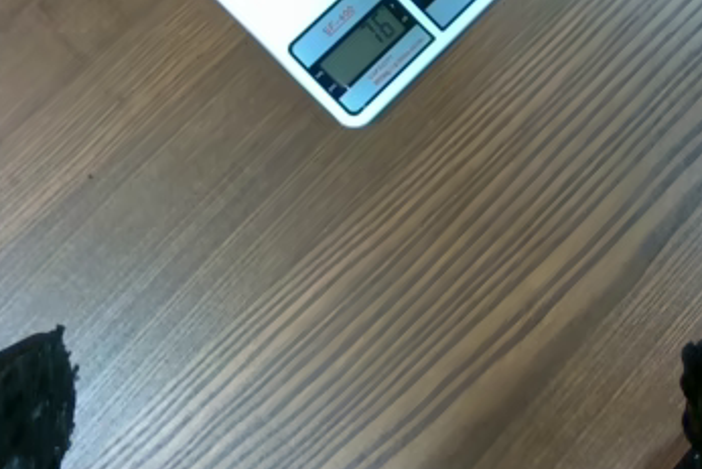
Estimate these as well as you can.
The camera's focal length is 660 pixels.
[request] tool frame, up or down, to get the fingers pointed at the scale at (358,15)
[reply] Down
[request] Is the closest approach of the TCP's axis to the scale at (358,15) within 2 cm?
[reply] No
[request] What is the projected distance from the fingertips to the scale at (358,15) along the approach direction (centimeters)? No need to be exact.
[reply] 30 cm
